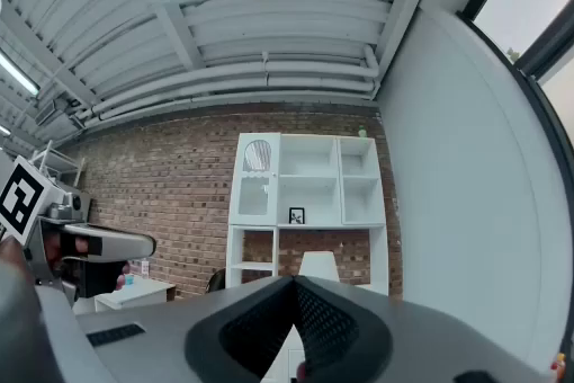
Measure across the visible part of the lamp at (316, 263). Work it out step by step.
True span ≈ 17.0 cm
Edge pixels: (302, 261), (337, 267)
Span in pixels = √((337 - 302)² + (267 - 261)²) = 36 px
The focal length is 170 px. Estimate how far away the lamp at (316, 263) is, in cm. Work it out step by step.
Depth = focal length · true span / span in pixels = 170 · 17.0 / 36 = 80.3 cm
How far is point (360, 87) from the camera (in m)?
1.352
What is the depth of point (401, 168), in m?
1.309
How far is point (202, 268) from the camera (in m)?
1.213
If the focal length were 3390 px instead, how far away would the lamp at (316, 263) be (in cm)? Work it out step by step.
Depth = focal length · true span / span in pixels = 3390 · 17.0 / 36 = 1600.8 cm
